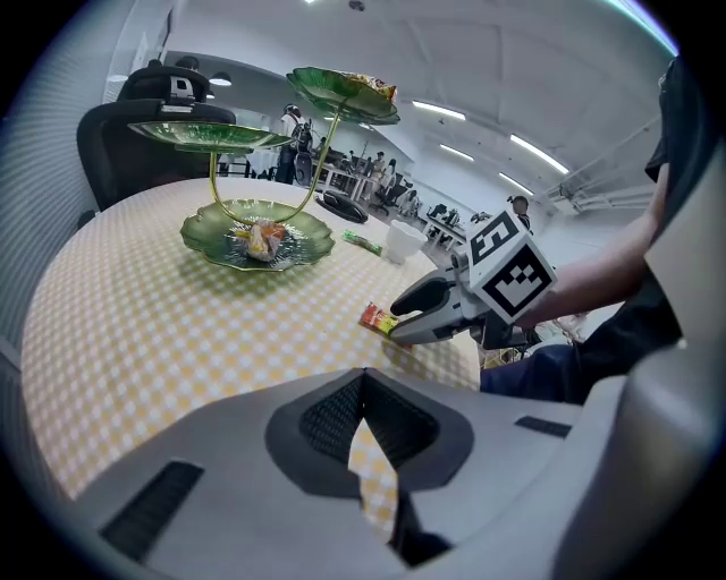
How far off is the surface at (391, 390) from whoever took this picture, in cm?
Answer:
Estimated at 8 cm.
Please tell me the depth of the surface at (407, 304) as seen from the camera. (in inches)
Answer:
It's about 10 in away.
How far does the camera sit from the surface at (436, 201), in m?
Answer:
The camera is 5.07 m from the surface at (436, 201).
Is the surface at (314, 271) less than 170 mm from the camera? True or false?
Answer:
false
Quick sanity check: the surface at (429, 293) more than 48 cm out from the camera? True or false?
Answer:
false
